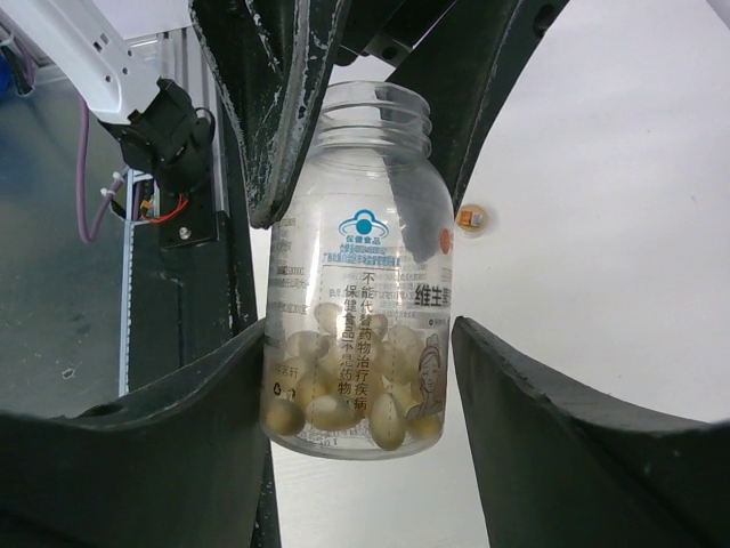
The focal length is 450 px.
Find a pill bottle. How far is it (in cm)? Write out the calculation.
Location: (358, 303)
Opposite edges: (349, 459), (371, 82)
Apparent size = √((371 - 349)² + (459 - 82)²) = 378 px
Actual size ≈ 9.2 cm
Depth = focal length · actual size / apparent size = 450 · 9.2 / 378 = 11.0 cm
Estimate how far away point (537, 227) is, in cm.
51.8
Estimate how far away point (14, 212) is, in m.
0.60
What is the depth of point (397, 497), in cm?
41.6
